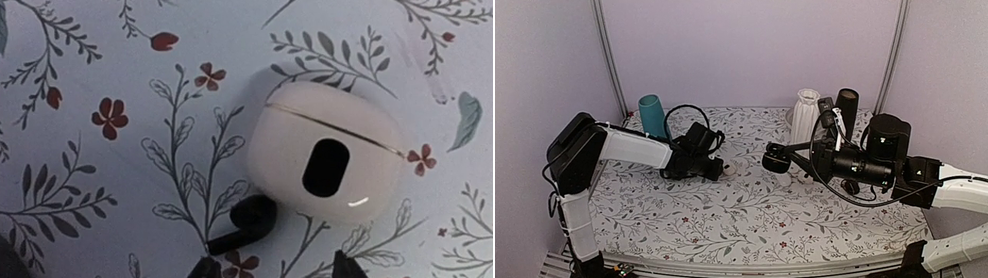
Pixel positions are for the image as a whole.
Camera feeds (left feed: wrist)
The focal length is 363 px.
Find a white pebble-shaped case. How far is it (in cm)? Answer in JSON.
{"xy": [327, 163], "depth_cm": 11.4}
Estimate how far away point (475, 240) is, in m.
0.129
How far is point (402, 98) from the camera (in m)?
0.144
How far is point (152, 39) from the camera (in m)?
0.149
